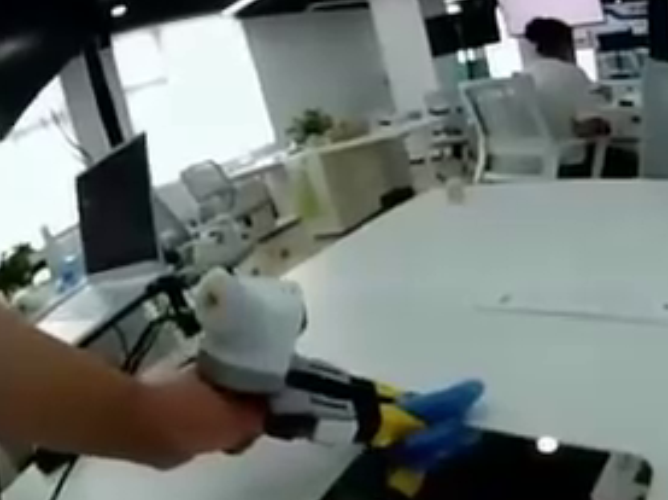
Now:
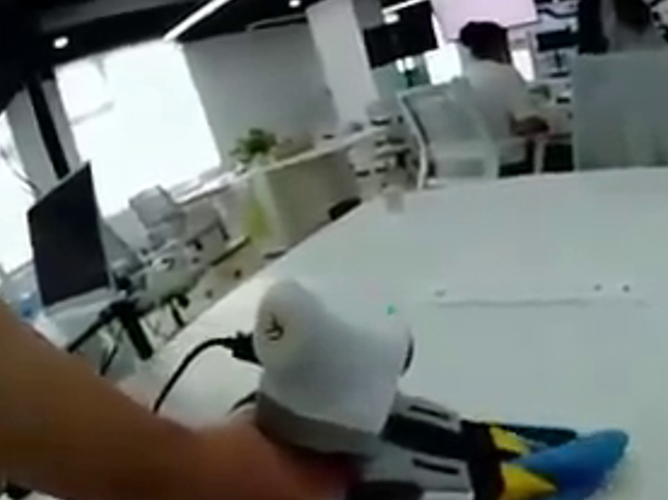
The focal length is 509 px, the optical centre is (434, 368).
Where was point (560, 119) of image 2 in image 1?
[623, 122]
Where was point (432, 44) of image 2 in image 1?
[495, 37]
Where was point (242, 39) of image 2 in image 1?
[302, 20]
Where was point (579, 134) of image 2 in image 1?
[646, 141]
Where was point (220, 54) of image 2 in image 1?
[279, 33]
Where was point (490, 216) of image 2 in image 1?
[547, 217]
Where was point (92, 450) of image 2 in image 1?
moved
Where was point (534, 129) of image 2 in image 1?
[595, 131]
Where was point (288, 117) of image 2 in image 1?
[345, 100]
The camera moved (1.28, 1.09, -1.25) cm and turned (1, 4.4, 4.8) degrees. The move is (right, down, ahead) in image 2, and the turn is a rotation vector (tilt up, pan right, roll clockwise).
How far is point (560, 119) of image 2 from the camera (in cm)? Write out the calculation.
In image 1: (623, 122)
Lens distortion: too large to triangulate
Depth by eye: about 234.5 cm
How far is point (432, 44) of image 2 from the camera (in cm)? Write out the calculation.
In image 1: (495, 37)
Lens distortion: too large to triangulate
Depth by eye: about 331.6 cm
